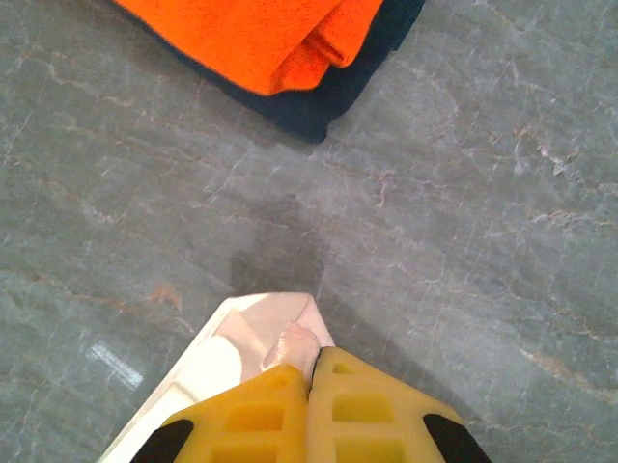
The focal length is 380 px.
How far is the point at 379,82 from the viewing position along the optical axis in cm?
21.8

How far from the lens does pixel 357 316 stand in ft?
0.736

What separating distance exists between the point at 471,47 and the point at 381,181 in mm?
95

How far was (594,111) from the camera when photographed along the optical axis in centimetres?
22.9

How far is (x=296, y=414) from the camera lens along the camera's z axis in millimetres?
65

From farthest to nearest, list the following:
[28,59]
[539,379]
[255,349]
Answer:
[539,379]
[28,59]
[255,349]

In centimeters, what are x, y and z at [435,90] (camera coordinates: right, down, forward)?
(7.6, -8.3, 22.1)

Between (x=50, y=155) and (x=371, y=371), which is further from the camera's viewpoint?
(x=50, y=155)

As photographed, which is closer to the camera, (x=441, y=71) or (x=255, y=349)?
(x=255, y=349)

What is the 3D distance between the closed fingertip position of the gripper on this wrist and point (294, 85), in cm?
11.3

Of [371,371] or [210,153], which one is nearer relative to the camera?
[371,371]

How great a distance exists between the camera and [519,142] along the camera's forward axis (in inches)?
8.91

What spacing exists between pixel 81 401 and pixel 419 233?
0.218m

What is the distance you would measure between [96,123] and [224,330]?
0.134 m

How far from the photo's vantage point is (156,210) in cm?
21.3

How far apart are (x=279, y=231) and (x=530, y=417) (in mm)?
196

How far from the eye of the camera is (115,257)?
212mm

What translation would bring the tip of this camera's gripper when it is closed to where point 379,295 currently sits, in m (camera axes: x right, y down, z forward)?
(0.044, 0.003, 0.131)

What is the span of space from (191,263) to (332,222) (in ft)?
0.275

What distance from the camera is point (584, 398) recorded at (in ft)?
0.781

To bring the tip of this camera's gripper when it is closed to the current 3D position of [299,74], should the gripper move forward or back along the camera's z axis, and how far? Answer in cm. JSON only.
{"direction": "forward", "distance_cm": 5.8}

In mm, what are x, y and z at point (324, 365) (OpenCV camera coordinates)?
(5, 30, 85)

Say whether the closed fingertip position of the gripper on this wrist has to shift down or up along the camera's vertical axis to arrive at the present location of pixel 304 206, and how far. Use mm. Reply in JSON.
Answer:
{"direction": "up", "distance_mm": 49}

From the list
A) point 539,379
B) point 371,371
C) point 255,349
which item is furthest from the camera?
point 539,379

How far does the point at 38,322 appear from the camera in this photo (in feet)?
0.692

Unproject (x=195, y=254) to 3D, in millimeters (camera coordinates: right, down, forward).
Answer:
(-62, 12, 215)
